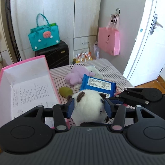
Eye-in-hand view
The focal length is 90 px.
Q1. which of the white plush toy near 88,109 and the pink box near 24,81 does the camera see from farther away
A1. pink box

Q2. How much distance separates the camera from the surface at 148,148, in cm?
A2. 3.3

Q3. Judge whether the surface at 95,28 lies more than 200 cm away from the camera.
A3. no

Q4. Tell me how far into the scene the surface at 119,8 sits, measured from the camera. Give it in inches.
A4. 26.8

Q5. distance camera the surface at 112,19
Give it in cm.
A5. 76.6

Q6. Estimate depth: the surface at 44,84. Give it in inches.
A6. 14.9

